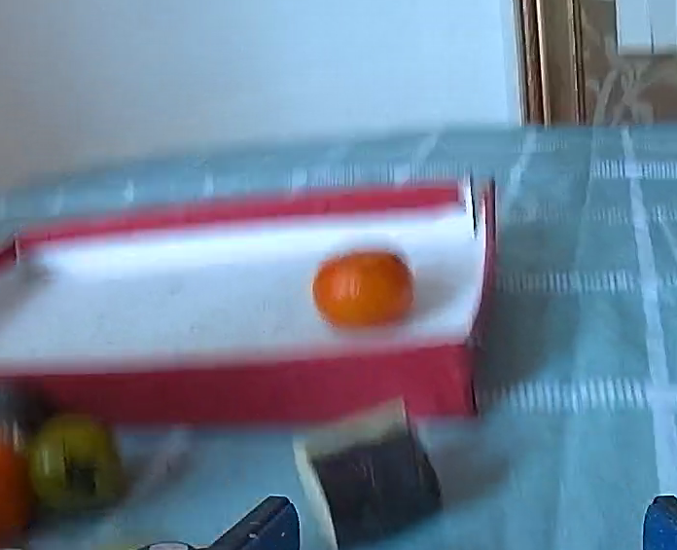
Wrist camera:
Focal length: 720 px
the spot at [456, 225] observed depth: 40 cm
Euclidean the spot at [481, 96]–the spot at [99, 121]: 54 cm
farther item, the spot at [331, 179] vs the spot at [481, 96]: the spot at [481, 96]
